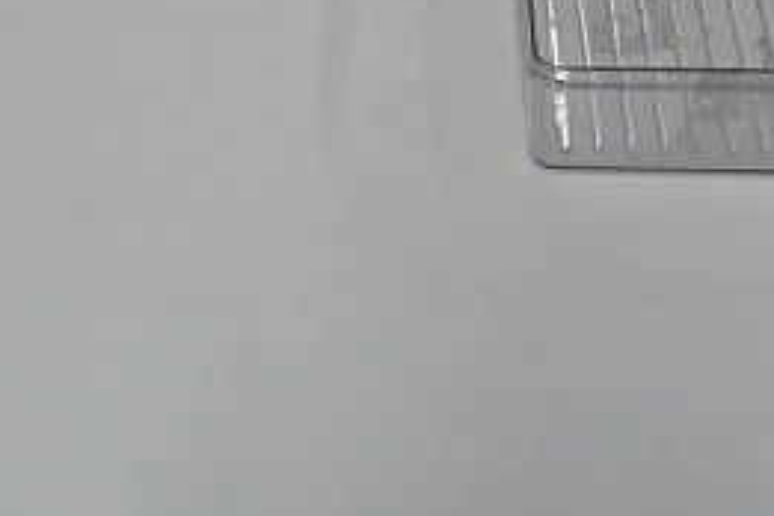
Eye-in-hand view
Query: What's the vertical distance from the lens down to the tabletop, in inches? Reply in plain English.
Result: The camera is at 14.0in.
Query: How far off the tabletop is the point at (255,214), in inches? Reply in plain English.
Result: Its height is 0.0in.
